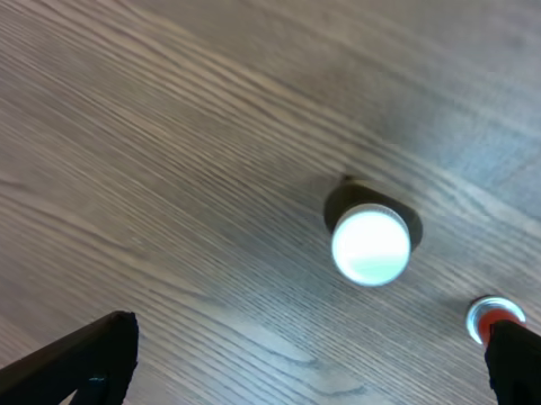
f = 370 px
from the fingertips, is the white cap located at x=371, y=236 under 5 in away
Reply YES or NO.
YES
